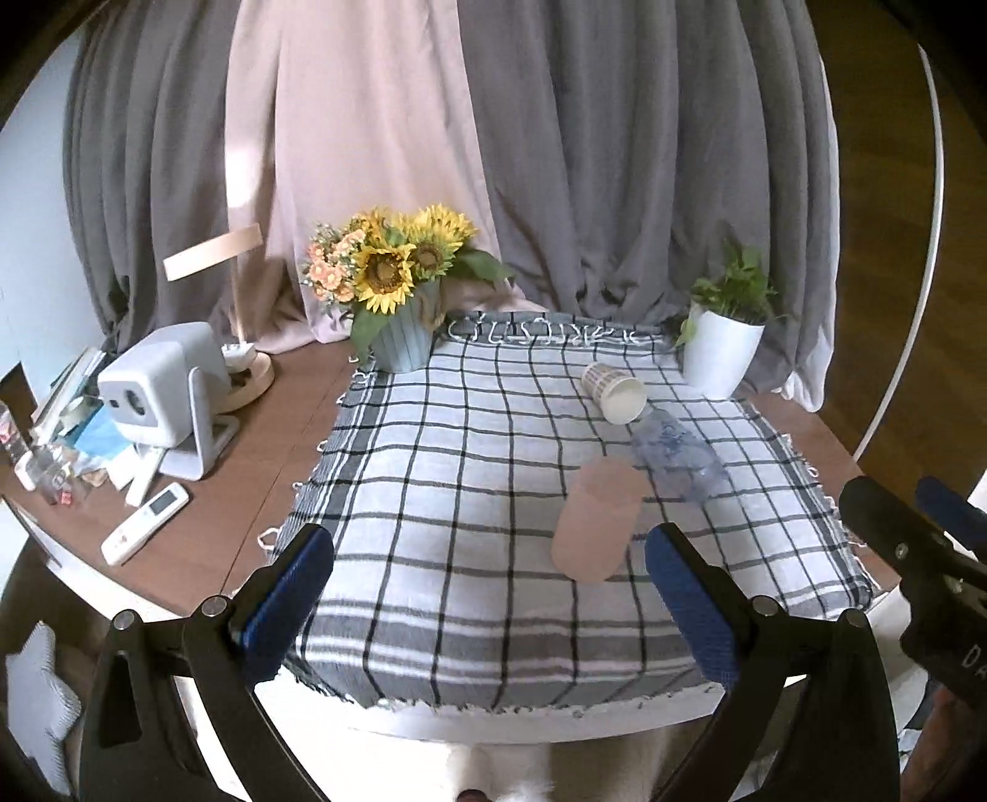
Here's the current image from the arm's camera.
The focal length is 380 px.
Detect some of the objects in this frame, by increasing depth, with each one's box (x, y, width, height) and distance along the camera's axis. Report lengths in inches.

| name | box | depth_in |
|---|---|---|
| paper cup | [551, 457, 102, 125] | 11.2 |
| clear plastic bottle | [632, 408, 97, 95] | 14.9 |
| checkered tablecloth | [278, 315, 594, 394] | 16.4 |
| sunflower bouquet | [300, 205, 213, 156] | 17.7 |
| paper cup | [582, 362, 65, 63] | 19.6 |
| potted green plant | [680, 242, 95, 157] | 19.9 |
| desk lamp | [163, 223, 111, 190] | 22.6 |
| grey ribbed vase | [371, 280, 69, 93] | 23.2 |

